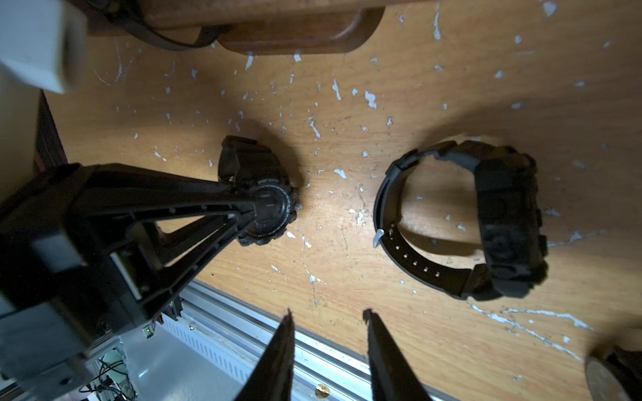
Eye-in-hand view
Where does the black watch at <509, 215> lie vertically with respect to the gripper's line of approach, according to the wrist camera in mm? Positive means down. -48
What's the horizontal offset of the black watch at <509, 215> from the tool tip in this view in mm? Use signs: + is right. +64
Tell me the distance from the camera to the black watch at <509, 215>. Report lengths in mm. 79
